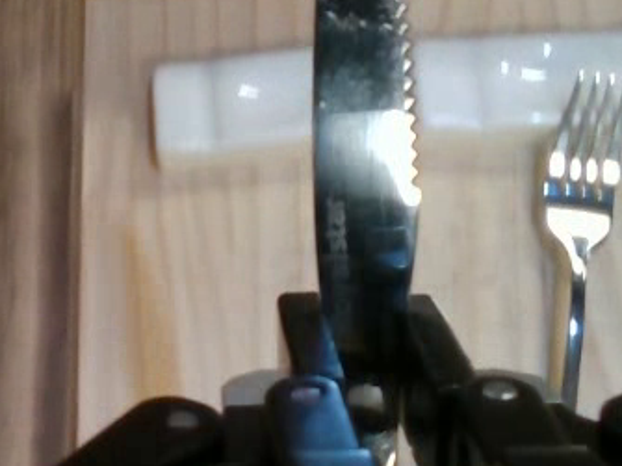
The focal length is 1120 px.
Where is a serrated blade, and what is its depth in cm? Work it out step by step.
Pixel: (364, 151)
Endpoints: (314, 67), (409, 64)
Size in pixels = √((409 − 314)² + (67 − 64)²) = 95 px
Physical size ≈ 1.4 cm
Distance = focal length × physical size ÷ size in pixels = 1120 × 1.4 ÷ 95 = 16.5 cm
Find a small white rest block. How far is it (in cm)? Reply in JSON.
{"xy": [227, 108], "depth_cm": 46.7}
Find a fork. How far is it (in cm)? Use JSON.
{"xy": [583, 173], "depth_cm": 44.6}
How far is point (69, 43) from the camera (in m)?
0.385
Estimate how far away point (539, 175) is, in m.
0.463
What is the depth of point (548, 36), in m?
0.463
